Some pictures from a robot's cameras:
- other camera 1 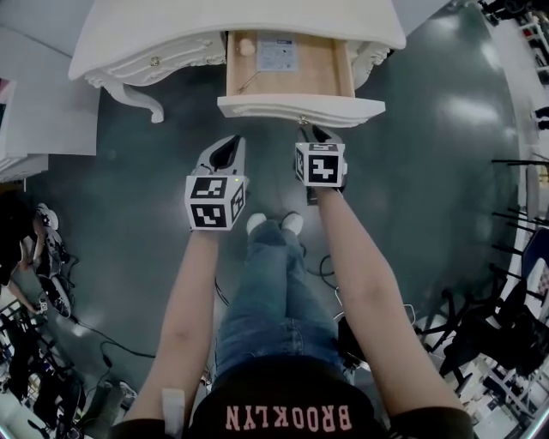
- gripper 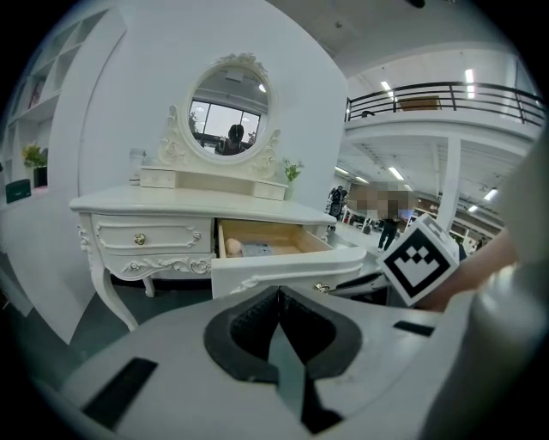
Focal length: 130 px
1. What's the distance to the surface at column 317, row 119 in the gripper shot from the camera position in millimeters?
795 millimeters.
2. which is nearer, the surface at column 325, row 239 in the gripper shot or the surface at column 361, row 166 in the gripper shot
The surface at column 325, row 239 in the gripper shot.
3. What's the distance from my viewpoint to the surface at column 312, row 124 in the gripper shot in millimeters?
792 millimeters.
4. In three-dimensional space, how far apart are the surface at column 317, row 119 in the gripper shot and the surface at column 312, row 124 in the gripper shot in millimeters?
63 millimeters.
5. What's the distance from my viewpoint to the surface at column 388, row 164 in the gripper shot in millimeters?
3436 millimeters.
